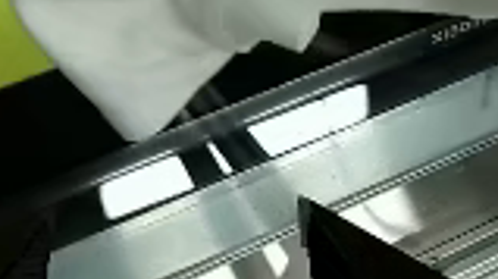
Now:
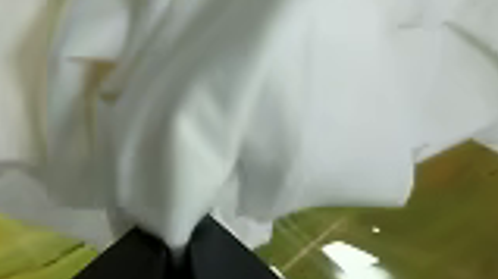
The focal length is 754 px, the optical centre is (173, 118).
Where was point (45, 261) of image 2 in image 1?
out of view
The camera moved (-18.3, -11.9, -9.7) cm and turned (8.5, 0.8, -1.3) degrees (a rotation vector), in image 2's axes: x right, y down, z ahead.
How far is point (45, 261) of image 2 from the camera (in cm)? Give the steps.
Same point in image 1: out of view, so can't triangulate
Depth by eye ~ 23.1 cm
